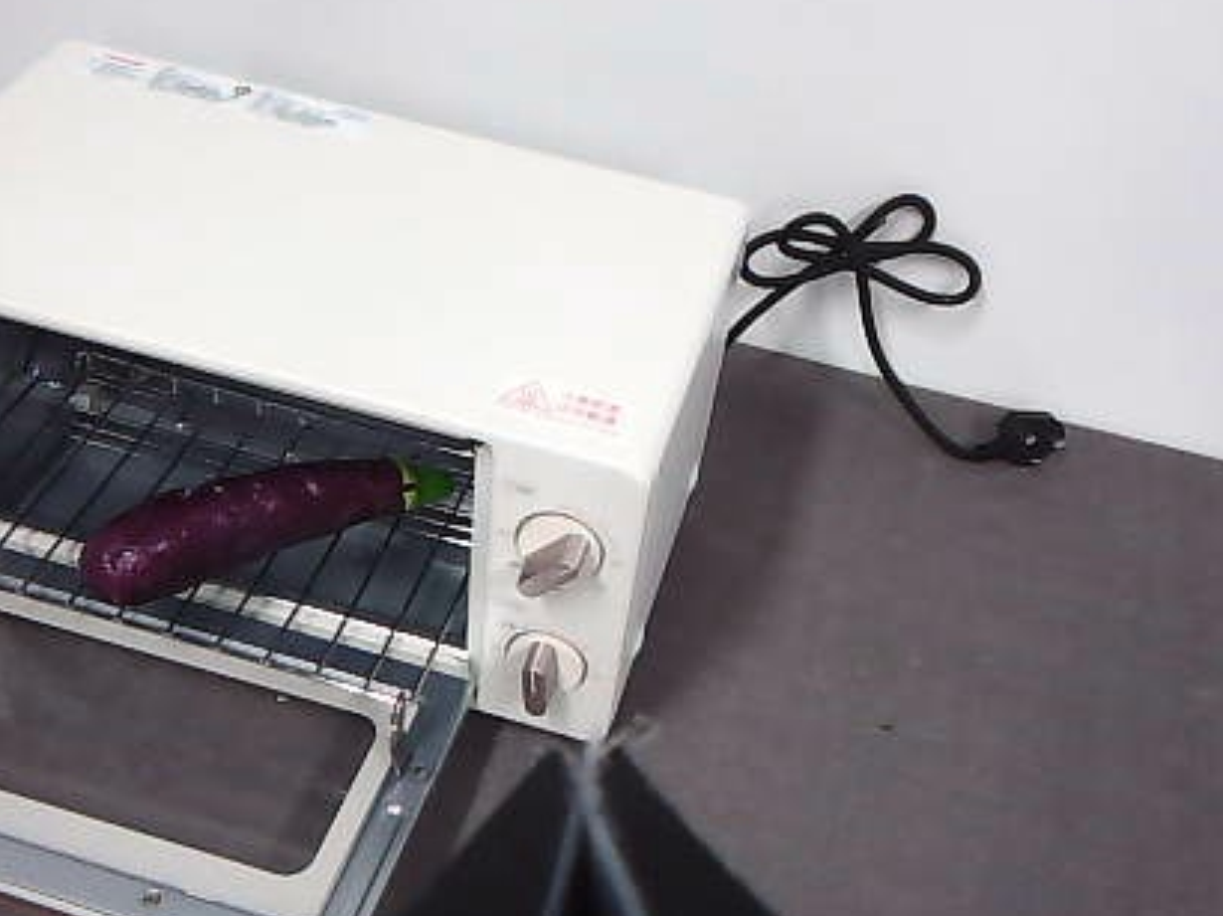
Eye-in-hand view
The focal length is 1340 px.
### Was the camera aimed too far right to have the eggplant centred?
yes

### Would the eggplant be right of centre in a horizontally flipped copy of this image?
yes

